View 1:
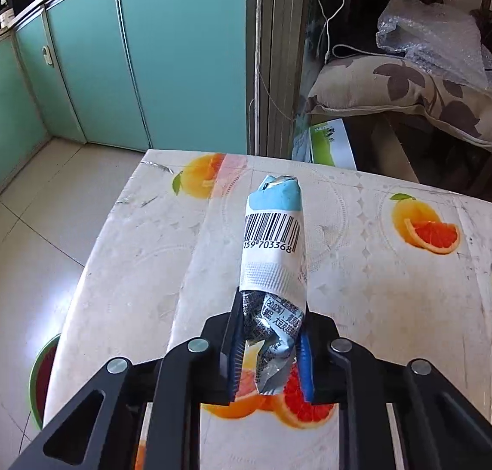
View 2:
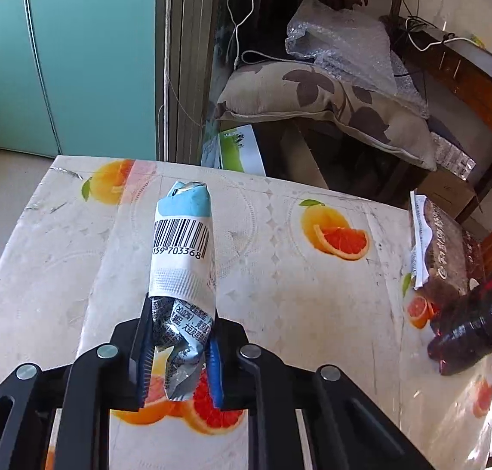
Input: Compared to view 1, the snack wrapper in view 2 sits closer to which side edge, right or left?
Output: left
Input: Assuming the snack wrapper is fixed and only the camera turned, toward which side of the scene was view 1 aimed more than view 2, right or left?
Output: left
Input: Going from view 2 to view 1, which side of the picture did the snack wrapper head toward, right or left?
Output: right
